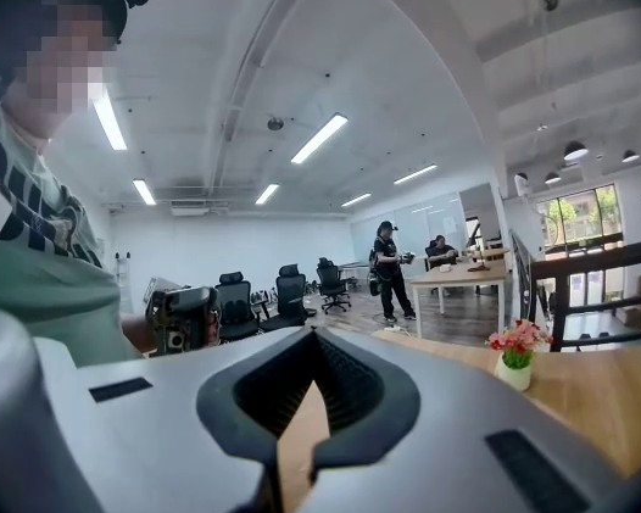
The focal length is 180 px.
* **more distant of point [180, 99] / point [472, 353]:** Point [180, 99]
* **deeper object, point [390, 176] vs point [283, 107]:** Point [390, 176]
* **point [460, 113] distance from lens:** 267cm
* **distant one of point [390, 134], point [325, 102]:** Point [390, 134]
